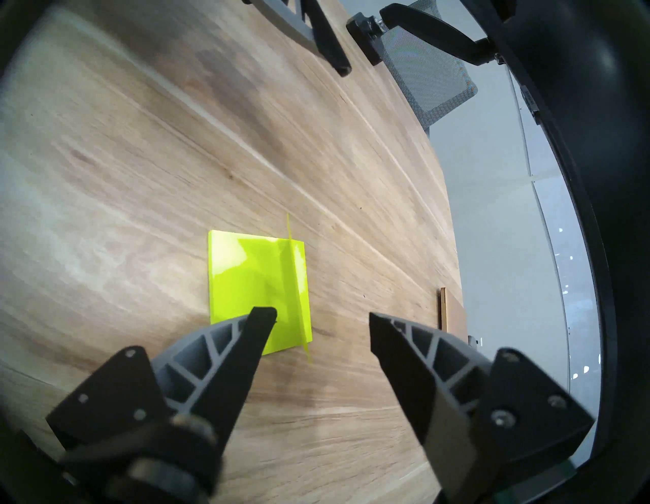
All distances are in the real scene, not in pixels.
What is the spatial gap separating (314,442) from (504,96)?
3.04 m

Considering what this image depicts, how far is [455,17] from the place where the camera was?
1867 mm

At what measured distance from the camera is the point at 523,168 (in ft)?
6.72

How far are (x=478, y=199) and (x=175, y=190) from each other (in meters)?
2.82

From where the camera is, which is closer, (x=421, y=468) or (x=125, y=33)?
(x=125, y=33)

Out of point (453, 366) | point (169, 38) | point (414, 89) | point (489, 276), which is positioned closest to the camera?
point (453, 366)

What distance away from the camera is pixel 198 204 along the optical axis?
5.58 inches

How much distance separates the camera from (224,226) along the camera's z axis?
15.2 cm

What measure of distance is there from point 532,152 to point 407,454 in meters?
2.71

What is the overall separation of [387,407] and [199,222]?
261 millimetres

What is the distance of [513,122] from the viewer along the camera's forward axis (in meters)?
2.02

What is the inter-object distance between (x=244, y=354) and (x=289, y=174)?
15.7 cm

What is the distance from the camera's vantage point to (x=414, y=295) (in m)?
0.36

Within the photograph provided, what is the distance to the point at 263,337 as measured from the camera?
10.3 centimetres

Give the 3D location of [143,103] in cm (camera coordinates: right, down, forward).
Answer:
(-10.3, -8.3, 12.4)

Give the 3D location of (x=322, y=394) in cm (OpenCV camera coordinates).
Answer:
(0.1, 11.6, 18.5)

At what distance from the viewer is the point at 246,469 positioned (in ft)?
0.41

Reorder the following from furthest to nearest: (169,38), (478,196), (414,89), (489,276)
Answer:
1. (478,196)
2. (489,276)
3. (414,89)
4. (169,38)

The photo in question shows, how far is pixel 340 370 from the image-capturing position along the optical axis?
0.678ft

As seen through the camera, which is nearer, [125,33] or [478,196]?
[125,33]

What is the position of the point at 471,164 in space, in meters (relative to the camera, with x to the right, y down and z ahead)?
(1.531, -0.831, 2.375)

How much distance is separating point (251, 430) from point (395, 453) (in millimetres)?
213
